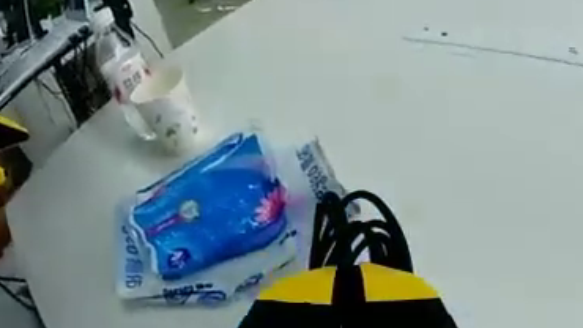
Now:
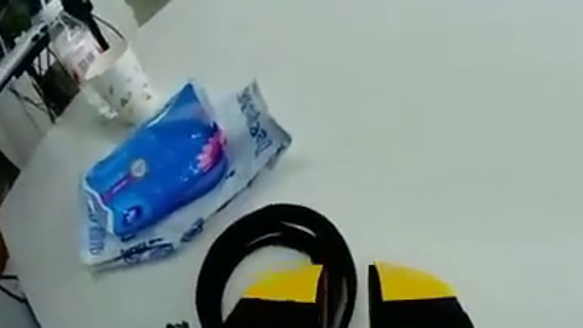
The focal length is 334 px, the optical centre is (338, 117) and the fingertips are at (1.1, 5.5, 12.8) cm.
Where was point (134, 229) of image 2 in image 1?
[181, 272]
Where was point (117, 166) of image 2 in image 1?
[166, 205]
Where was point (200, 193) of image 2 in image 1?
[257, 246]
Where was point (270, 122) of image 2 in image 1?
[338, 188]
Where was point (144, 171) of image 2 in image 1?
[194, 213]
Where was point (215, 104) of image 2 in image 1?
[276, 158]
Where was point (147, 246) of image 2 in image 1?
[194, 290]
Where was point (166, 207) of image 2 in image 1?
[218, 256]
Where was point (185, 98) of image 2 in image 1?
[247, 148]
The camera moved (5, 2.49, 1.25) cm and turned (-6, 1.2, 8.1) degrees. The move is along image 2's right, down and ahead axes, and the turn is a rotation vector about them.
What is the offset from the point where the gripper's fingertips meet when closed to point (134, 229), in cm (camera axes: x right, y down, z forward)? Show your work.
Match in image 1: (181, 272)
Lens distortion: too large to triangulate
Estimated depth ≈ 21.8 cm
Right of the camera ≈ -16.2 cm
Down from the camera ≈ 8.9 cm
From the fingertips = (right, down, depth) − fingertips = (-16.2, 8.9, 21.8) − (1.1, 5.5, 12.8) = (-17.3, 3.4, 9.0) cm
Between the fingers? no
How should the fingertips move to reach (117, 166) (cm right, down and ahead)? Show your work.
Match in image 1: (166, 205)
Lens distortion: too large to triangulate
Estimated depth ≈ 23.6 cm
Right of the camera ≈ -18.8 cm
Down from the camera ≈ 4.2 cm
From the fingertips = (right, down, depth) − fingertips = (-18.8, 4.2, 23.6) − (1.1, 5.5, 12.8) = (-19.9, -1.3, 10.8) cm
Between the fingers? no
